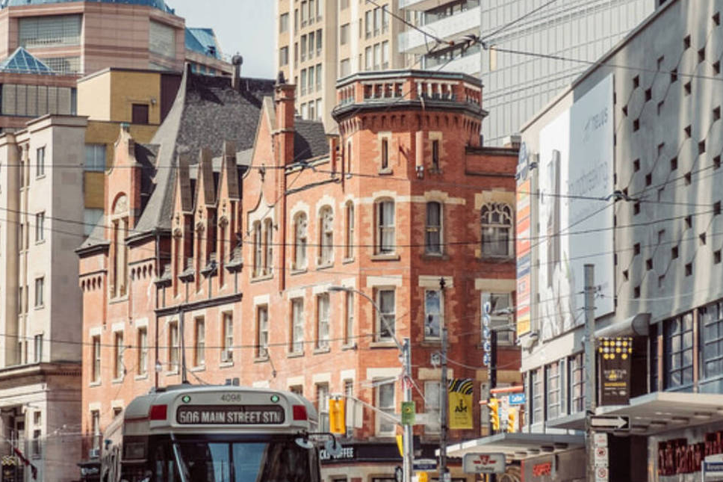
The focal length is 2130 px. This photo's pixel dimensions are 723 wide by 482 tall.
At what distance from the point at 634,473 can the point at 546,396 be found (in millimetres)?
9331

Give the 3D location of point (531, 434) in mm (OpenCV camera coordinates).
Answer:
(5041, 5746, 63413)

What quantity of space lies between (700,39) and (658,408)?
10.3m

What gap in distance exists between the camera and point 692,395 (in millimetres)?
47786

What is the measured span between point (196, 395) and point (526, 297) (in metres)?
51.9

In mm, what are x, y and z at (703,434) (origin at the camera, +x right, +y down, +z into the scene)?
(8734, 4939, 54683)

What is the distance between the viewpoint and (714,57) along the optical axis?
5430 cm

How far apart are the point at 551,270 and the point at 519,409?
256 inches

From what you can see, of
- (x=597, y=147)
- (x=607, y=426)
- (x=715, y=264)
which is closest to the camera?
(x=607, y=426)

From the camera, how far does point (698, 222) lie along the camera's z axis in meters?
54.6

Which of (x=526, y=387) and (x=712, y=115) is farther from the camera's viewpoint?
(x=526, y=387)

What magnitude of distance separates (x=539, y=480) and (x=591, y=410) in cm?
2764

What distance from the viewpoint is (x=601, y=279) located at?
63582 millimetres

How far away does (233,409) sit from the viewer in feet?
77.9

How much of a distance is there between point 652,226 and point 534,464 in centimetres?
1807

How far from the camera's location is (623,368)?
54326 mm

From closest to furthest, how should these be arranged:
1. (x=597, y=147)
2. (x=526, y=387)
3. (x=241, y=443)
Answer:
1. (x=241, y=443)
2. (x=597, y=147)
3. (x=526, y=387)

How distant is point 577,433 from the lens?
63029mm

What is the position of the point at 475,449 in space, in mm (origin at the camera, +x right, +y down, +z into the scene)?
(3733, 6838, 69986)

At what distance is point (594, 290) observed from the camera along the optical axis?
46.4 meters

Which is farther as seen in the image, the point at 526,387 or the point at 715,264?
the point at 526,387

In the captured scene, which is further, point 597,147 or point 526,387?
point 526,387

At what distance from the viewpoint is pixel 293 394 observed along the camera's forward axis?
23.9 meters
